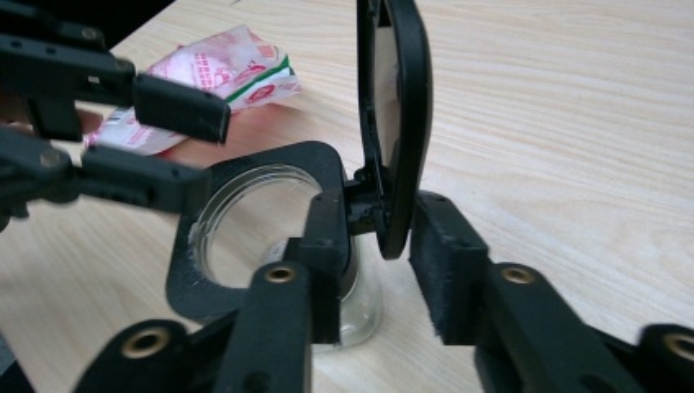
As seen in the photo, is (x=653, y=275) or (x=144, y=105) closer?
(x=144, y=105)

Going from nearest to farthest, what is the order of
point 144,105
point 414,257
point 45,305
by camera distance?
point 414,257 → point 144,105 → point 45,305

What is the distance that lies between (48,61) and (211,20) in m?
0.342

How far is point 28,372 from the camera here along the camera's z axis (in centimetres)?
22.2

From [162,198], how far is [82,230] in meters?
0.210

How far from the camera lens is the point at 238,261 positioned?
0.230 metres

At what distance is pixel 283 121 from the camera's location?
296 millimetres

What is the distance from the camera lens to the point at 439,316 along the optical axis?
0.079m

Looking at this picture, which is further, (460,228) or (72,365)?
(72,365)

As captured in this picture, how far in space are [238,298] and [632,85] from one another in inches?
10.98

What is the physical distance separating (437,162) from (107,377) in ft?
0.705

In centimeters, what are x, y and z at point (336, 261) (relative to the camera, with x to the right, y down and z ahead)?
(-0.2, 1.3, 7.4)

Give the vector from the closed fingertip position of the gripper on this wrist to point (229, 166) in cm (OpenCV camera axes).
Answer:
(-6.2, -2.0, 4.9)

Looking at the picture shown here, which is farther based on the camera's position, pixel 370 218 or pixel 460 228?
pixel 370 218

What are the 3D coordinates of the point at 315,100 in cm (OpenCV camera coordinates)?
(-2.6, -8.1, 30.2)

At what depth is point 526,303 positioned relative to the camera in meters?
0.061

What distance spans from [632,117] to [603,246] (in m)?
0.098

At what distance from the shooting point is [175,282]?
0.134m

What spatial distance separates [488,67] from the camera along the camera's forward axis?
10.89 inches

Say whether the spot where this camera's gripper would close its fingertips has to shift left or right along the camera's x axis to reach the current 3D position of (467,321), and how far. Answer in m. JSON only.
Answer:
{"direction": "right", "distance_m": 0.017}

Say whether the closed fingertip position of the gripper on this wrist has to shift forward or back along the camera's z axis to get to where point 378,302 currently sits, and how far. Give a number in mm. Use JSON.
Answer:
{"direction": "forward", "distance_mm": 81}

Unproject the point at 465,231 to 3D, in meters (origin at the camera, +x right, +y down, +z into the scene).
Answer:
(0.026, 0.008, 0.078)

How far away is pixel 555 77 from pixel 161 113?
258 millimetres

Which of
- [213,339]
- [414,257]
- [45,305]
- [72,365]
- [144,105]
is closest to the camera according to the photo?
[213,339]

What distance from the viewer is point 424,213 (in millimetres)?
88

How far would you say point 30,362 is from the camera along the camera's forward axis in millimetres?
226

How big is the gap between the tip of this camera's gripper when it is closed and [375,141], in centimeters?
2.4
